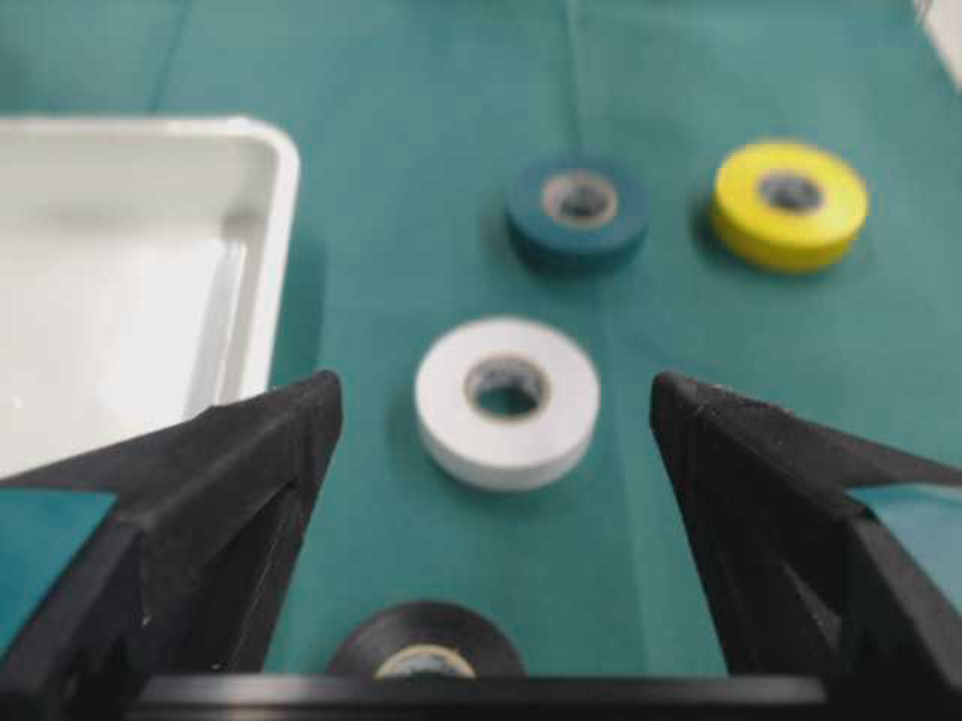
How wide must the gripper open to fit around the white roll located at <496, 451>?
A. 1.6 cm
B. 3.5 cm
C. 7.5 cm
C
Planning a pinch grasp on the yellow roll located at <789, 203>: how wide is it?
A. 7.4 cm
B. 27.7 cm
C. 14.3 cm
A
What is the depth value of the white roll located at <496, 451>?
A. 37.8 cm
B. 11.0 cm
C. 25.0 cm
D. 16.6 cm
A
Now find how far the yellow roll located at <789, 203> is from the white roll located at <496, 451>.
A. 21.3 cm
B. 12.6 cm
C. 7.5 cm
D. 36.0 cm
A
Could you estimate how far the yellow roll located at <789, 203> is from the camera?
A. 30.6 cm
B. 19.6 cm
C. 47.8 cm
C
